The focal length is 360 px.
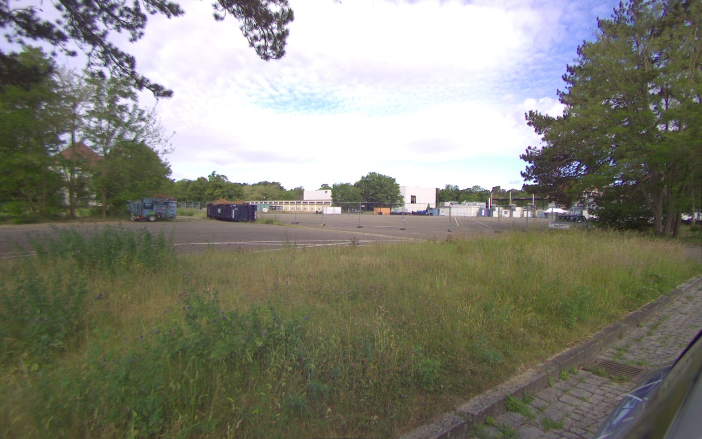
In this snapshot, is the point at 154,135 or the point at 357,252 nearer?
the point at 357,252

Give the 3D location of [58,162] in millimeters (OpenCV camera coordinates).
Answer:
(-17137, -3027, 21637)

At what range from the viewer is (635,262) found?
25.0ft

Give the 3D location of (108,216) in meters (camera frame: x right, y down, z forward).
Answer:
(-16.52, 0.07, 25.16)

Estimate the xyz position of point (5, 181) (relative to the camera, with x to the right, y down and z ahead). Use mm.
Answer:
(-18025, -1713, 19177)

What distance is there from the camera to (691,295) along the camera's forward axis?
7.40 metres

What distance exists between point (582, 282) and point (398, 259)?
11.5ft

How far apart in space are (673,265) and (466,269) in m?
6.10

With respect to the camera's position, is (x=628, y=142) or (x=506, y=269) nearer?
(x=506, y=269)

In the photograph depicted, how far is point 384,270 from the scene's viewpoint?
6813 mm

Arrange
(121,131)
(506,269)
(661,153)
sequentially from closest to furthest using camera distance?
1. (506,269)
2. (661,153)
3. (121,131)

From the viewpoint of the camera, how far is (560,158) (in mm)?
30412

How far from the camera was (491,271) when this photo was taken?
721 centimetres

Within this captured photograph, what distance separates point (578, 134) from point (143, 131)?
3055 centimetres

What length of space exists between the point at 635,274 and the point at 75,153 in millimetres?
28855

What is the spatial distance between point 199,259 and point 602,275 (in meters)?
7.75

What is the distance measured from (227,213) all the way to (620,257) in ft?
100

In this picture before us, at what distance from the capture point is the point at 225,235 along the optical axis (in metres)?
14.9

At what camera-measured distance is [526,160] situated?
105ft

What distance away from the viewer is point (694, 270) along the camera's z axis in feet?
30.6

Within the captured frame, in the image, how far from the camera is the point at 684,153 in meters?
19.2

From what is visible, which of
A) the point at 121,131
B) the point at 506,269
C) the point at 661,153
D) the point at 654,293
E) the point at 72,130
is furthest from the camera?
the point at 121,131
